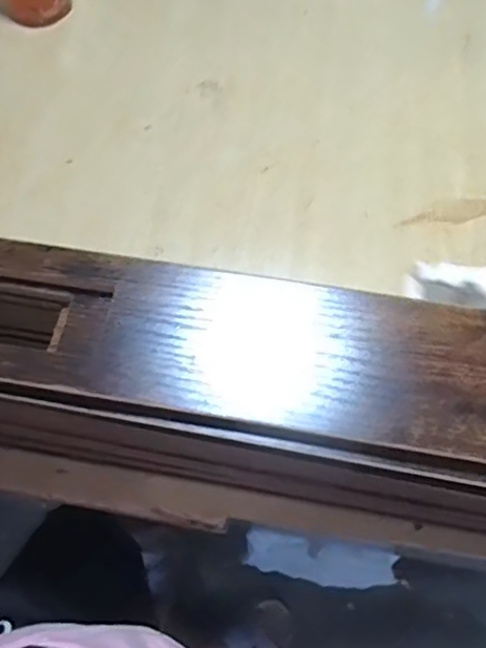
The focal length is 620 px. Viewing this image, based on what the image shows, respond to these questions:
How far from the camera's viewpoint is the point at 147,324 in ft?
1.155

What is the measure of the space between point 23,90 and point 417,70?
1.317ft

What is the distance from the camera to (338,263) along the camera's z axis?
54.8 centimetres

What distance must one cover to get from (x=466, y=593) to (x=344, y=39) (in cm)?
103.3

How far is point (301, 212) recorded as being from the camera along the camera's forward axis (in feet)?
1.874

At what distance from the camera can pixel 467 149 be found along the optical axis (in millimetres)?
591

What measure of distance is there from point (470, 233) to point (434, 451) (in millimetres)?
290

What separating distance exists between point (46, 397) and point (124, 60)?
41.7 centimetres

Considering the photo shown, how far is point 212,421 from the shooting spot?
0.342 metres

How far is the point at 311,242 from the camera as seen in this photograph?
55.9 centimetres

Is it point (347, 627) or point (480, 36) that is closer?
point (480, 36)

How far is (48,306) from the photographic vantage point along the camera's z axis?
38.6 centimetres

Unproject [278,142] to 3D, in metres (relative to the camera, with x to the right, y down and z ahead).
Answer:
(0.035, -0.177, 0.595)

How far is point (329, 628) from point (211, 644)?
22.1 cm

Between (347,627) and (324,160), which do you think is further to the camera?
(347,627)

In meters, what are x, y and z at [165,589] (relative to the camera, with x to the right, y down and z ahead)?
(-0.145, 0.495, 1.199)

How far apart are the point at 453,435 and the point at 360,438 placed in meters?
0.049

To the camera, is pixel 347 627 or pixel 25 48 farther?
pixel 347 627

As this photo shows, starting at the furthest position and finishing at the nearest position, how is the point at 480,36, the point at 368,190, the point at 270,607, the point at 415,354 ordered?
1. the point at 270,607
2. the point at 480,36
3. the point at 368,190
4. the point at 415,354

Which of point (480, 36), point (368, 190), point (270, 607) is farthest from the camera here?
point (270, 607)

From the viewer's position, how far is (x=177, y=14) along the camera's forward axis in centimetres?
65.4

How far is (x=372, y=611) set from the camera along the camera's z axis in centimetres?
121.0

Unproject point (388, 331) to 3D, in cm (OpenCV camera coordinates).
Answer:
(8.2, 0.4, 35.1)
